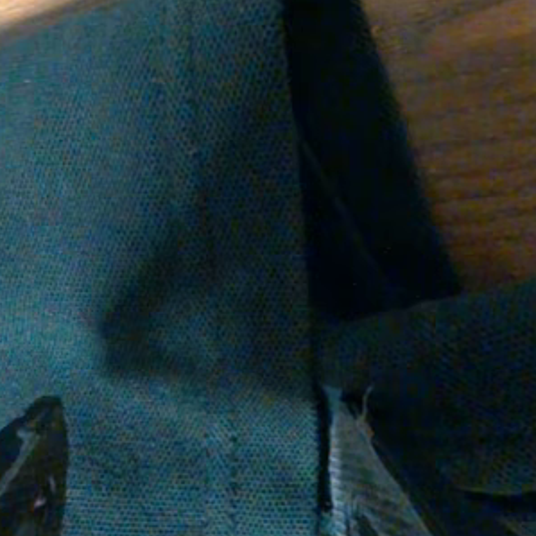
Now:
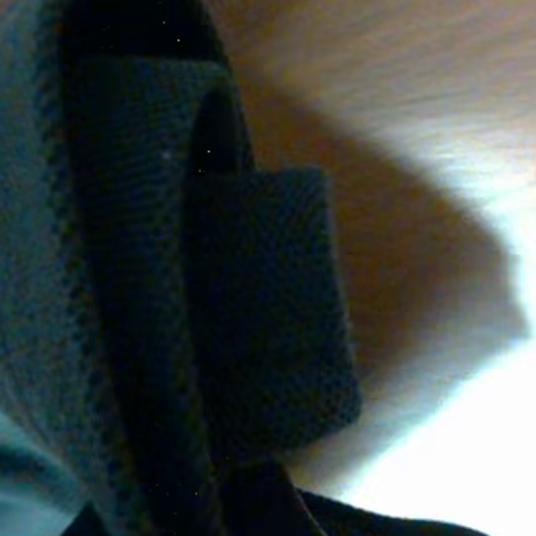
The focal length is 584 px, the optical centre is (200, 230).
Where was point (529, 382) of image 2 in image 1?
out of view
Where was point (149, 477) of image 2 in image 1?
on the gripper
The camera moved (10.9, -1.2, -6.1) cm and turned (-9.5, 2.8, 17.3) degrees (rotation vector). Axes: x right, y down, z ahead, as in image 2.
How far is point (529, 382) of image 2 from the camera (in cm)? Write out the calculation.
In image 1: out of view, so can't triangulate
Depth by eye ≈ 13.5 cm
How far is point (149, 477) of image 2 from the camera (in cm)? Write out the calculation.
In image 1: it moves with the camera, so can't triangulate
Depth by eye ≈ 6.6 cm
